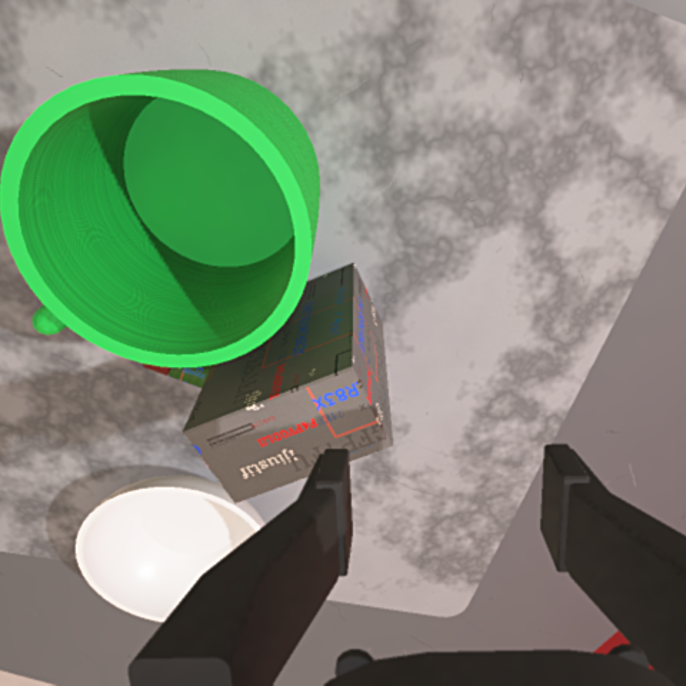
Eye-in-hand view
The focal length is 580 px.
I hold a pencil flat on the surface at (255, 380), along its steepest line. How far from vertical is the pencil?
0 deg

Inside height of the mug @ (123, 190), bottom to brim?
0.079 m

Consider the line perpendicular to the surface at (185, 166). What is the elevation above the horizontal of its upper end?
90 deg

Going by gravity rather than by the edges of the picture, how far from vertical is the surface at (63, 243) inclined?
1 deg

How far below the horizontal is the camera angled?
62 deg

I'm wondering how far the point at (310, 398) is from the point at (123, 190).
0.129 m

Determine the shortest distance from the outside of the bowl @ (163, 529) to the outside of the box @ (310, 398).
0.060 m

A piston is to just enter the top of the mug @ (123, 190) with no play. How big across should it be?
0.080 m

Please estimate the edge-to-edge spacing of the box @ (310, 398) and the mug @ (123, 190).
0.012 m

